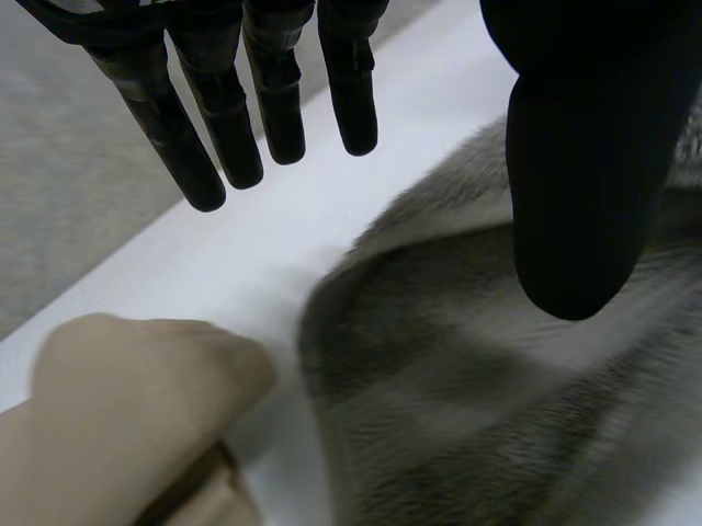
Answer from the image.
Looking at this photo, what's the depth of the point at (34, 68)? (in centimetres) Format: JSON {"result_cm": 41.6}
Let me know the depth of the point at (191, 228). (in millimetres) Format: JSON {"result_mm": 466}
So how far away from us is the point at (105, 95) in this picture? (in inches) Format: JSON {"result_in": 18.0}
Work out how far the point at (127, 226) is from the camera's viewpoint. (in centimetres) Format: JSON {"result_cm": 49.3}
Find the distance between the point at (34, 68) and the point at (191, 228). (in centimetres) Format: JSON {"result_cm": 21.0}
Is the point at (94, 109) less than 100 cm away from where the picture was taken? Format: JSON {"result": true}
